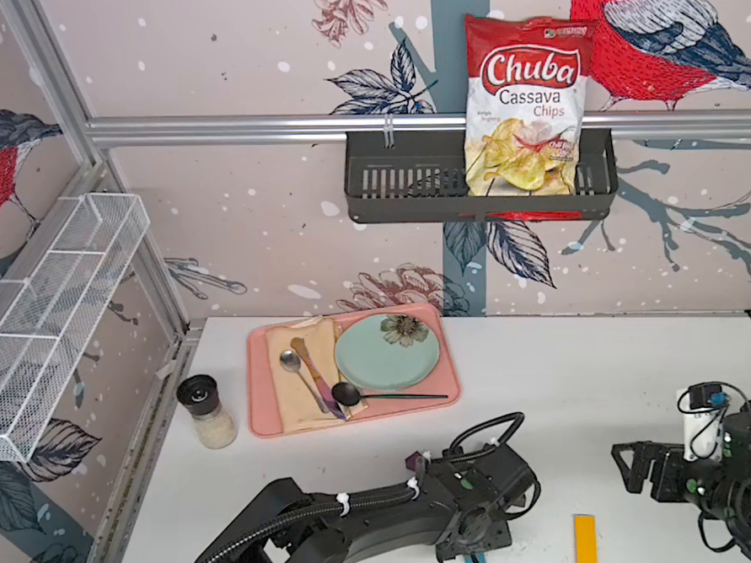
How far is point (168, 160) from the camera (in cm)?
100.2
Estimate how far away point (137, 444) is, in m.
1.105
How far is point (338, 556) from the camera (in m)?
0.480
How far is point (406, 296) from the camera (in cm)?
123.1
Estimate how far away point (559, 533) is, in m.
0.947
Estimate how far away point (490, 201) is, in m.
0.900
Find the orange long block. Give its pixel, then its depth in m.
(587, 532), 0.942 m
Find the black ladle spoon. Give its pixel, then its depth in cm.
(342, 394), 108.5 cm
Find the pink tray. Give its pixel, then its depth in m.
(442, 383), 1.121 m
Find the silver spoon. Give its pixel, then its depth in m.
(289, 360), 1.143 m
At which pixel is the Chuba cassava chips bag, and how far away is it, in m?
(526, 75), 0.839 m
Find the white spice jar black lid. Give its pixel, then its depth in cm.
(213, 424), 99.8 cm
